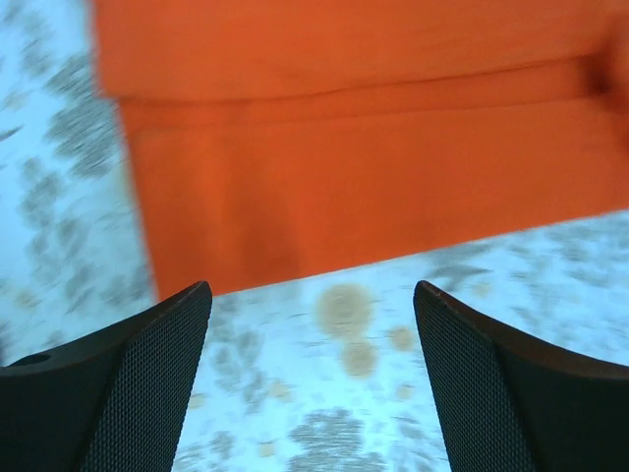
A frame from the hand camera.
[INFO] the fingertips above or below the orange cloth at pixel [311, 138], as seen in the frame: below
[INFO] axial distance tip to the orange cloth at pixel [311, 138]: 16 cm
